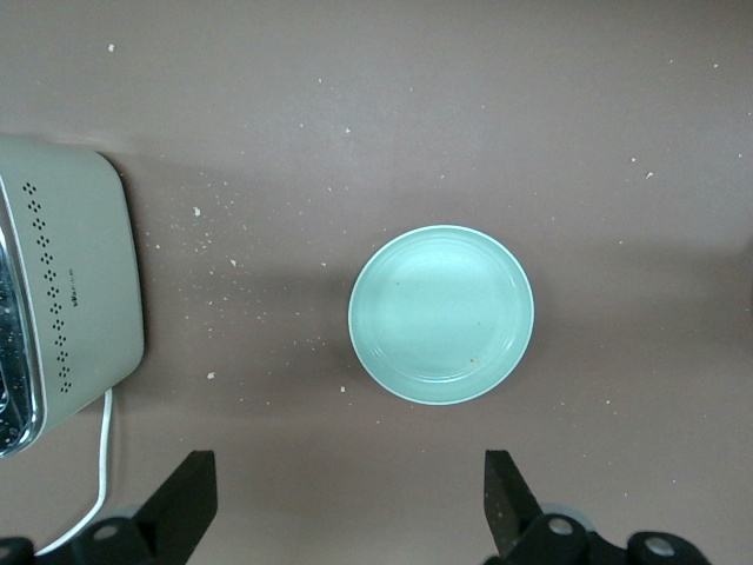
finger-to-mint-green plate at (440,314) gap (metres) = 0.351
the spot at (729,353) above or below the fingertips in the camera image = above
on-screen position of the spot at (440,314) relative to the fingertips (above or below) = above
